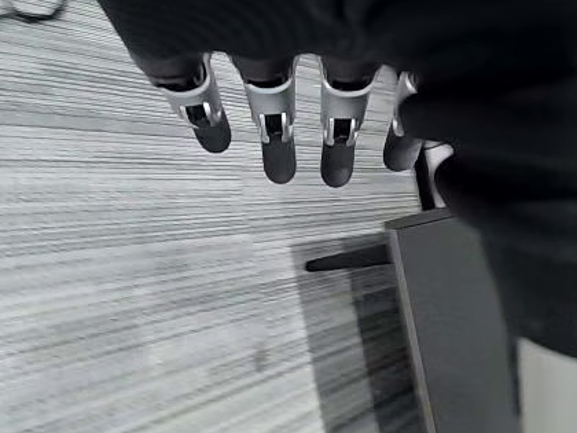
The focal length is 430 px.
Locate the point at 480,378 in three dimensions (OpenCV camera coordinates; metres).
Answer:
(0.261, 0.220, 0.565)

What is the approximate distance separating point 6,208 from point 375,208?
2.036 ft

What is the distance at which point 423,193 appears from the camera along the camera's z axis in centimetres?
98.8

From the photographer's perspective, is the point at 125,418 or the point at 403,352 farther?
the point at 403,352

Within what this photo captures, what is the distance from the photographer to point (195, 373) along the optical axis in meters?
0.620

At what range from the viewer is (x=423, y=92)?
0.069 meters

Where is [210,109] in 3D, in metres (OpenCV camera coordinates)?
(-0.027, -0.038, 0.156)

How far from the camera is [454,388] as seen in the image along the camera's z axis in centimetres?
60.8

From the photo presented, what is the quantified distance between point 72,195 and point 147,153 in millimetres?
114

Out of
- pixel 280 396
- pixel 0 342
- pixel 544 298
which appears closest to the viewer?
pixel 544 298

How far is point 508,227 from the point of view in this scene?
5.9 cm

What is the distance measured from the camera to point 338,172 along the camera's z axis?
0.191 metres

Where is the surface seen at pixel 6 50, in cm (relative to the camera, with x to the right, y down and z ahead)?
(-34.3, -20.3, 56.0)

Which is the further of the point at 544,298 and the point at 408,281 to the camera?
the point at 408,281

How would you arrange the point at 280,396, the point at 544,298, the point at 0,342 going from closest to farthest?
the point at 544,298 < the point at 0,342 < the point at 280,396

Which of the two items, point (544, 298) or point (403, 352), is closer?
point (544, 298)

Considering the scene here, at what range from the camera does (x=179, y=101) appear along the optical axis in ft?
0.476

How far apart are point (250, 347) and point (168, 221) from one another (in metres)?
0.231

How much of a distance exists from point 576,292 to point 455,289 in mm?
574

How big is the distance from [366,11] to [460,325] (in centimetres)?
59.8

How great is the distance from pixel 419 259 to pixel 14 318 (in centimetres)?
53.2

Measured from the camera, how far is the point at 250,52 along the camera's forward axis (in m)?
0.090

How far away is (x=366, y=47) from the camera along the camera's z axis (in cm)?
7.5
